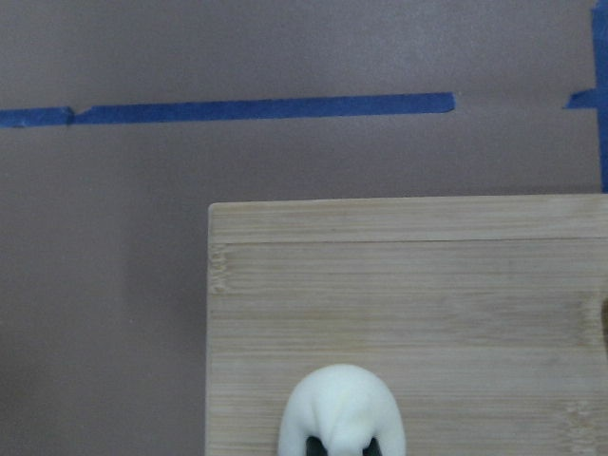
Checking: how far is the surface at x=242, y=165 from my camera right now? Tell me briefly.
About 8.7 inches.
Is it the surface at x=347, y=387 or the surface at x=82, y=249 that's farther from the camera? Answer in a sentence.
The surface at x=82, y=249 is the more distant one.
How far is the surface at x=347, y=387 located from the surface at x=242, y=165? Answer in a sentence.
My estimate is 4.6 inches.
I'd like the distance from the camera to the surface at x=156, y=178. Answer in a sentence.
It's 8.9 inches away.
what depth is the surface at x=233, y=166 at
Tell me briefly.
Close to 8.8 inches.
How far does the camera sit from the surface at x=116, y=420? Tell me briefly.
Maybe 8.5 inches.
